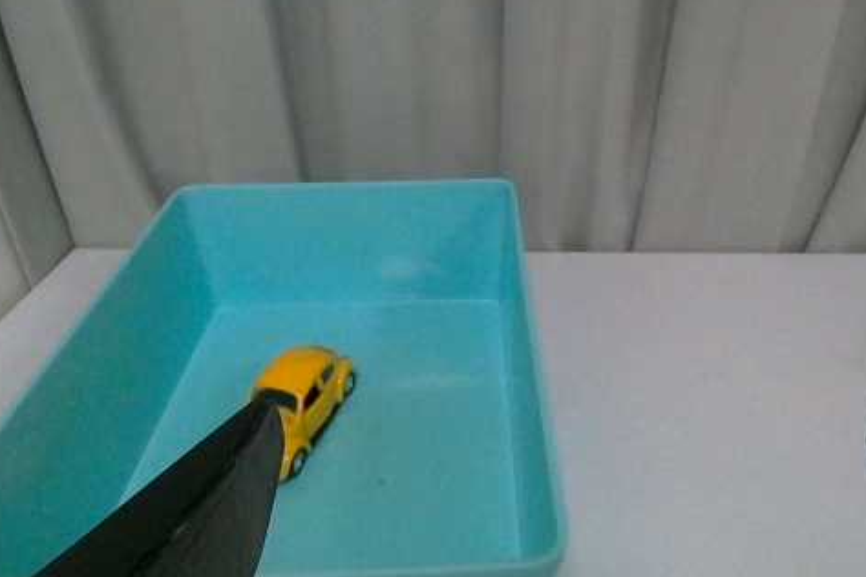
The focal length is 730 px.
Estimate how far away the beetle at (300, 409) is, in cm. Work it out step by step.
True size ≈ 4.8 cm
Opposite edges: (256, 380), (326, 426)
Size in pixels = √((326 − 256)² + (426 − 380)²) = 84 px
Depth = focal length × true size ÷ size in pixels = 730 × 4.8 ÷ 84 = 41.7 cm
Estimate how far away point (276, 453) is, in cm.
9.9
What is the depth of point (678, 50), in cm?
48.7
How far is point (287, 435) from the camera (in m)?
0.390
